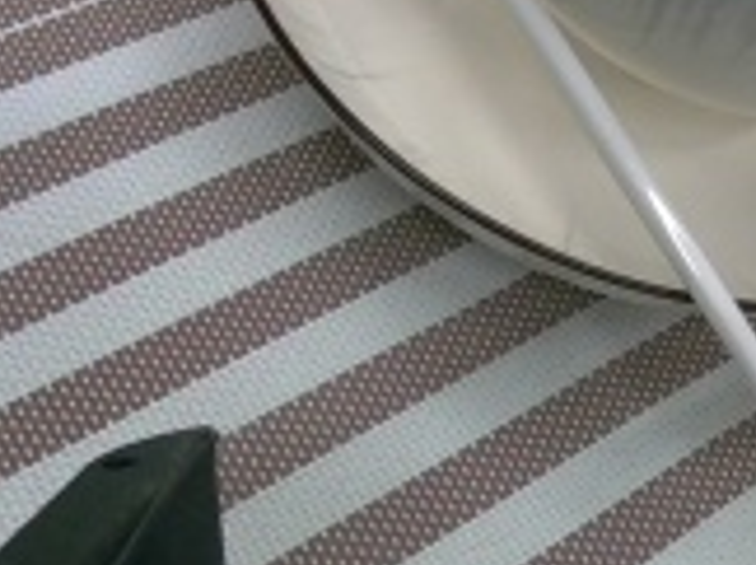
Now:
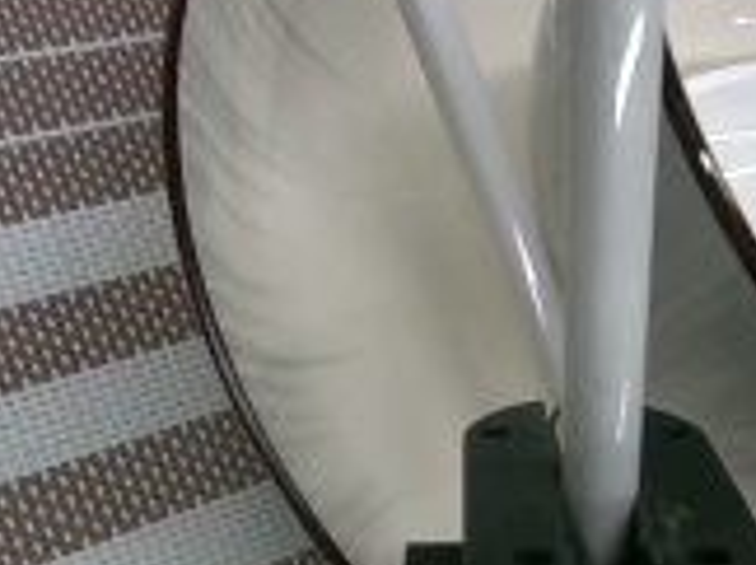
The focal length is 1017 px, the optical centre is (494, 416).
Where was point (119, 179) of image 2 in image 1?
[205, 0]
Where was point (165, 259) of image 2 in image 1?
[261, 40]
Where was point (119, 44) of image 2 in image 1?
out of view
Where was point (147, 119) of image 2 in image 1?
out of view
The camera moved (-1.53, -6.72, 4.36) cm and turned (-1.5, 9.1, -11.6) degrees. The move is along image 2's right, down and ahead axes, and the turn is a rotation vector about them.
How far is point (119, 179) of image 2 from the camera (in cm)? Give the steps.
In image 1: (205, 0)
Lens distortion: small
Without the rotation = (205, 0) rotated by (1.5, -9.1, 11.6) degrees = (118, -125)
Disparity in y = -125 - 179 = -304 px
Pixels from centre = -125 - 416 = -541 px
Depth = (focal length * move down - pixels from centre * move ahead) / disparity = (1017 * (-6.72) - (-541) * 4.36) / (-304) = (-6834.24 - (-2358.76)) / (-304) = -4475.48 / (-304) = 14.7 cm
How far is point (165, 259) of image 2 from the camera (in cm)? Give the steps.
In image 1: (261, 40)
Lens distortion: small
Without the rotation = (261, 40) rotated by (1.5, -9.1, 11.6) degrees = (170, -67)
Disparity in y = -67 - 259 = -326 px
Pixels from centre = -67 - 416 = -483 px
Depth = (focal length * move down - pixels from centre * move ahead) / disparity = (1017 * (-6.72) - (-483) * 4.36) / (-326) = (-6834.24 - (-2105.88)) / (-326) = -4728.36 / (-326) = 14.5 cm
